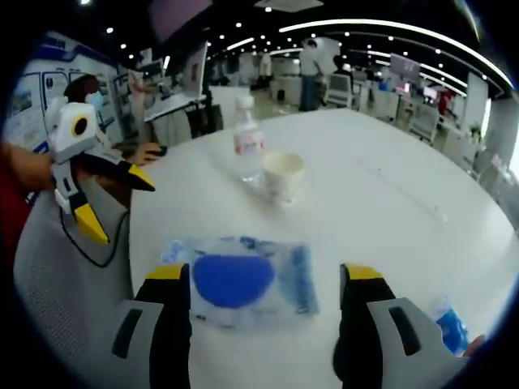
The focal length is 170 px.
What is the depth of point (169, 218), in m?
0.295
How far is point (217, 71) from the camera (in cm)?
398.4
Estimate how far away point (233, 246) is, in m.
0.244
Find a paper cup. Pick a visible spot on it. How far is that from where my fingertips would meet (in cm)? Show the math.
Where the fingertips would meet: pixel (276, 261), depth ≈ 12.8 cm
Paper cup: pixel (284, 168), depth ≈ 28.3 cm
Ahead = object depth − fingertip depth = 28.3 − 12.8 = 15.5 cm
Right of the fingertips ≈ 2.5 cm
Down from the fingertips ≈ -9.4 cm
Straight-line distance = √(ahead² + right² + down²) = √(15.5² + 2.5² + (-9.4)²) = 18.3 cm
